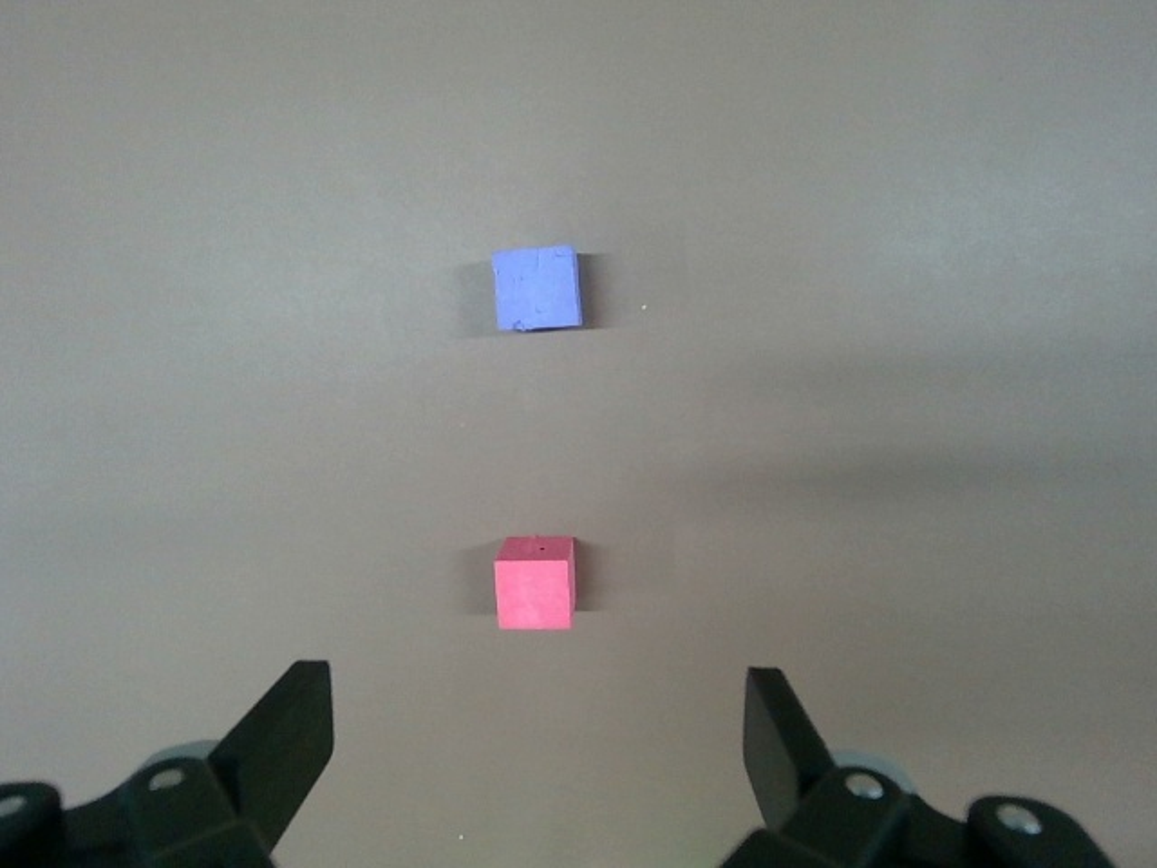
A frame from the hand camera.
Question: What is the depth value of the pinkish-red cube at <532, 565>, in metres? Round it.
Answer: About 0.56 metres.

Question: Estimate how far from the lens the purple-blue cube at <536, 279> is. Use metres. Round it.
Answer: The camera is 0.52 metres from the purple-blue cube at <536, 279>.

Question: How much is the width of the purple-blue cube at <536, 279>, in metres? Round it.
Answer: Looks like 0.06 metres.

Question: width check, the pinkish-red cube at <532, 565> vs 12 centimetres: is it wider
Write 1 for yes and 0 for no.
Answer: 0

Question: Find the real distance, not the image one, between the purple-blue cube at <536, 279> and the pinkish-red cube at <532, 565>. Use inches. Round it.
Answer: Around 9 inches, point to point.

